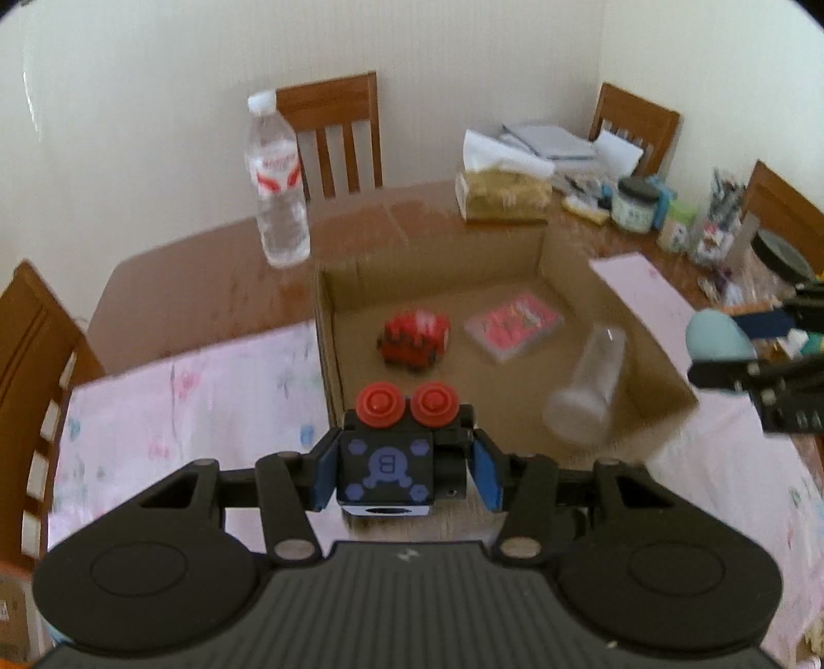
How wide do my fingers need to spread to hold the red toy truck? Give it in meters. Roughly 0.055 metres.
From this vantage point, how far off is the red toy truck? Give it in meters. Roughly 0.308 metres.
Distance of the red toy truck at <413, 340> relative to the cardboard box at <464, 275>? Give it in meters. Roughly 0.119 metres.
